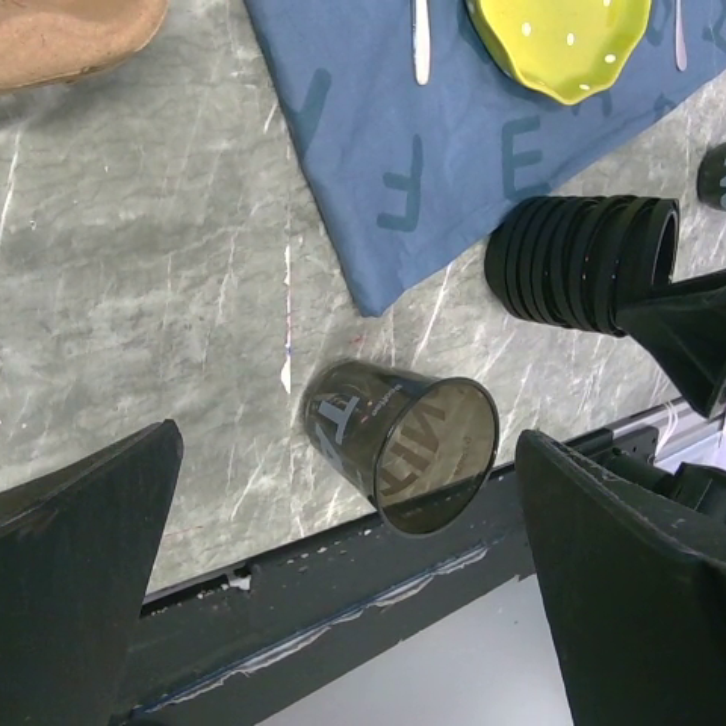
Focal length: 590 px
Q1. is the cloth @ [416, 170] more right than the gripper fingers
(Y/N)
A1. Y.

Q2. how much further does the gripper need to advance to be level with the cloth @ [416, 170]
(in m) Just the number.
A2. 0.238

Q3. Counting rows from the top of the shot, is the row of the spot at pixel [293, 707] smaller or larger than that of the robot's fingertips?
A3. Larger.

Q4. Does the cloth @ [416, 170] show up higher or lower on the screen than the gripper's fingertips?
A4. Higher.

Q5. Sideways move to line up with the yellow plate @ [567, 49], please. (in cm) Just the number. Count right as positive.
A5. 14.0

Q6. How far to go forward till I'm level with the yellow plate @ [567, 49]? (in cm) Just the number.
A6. 35.2

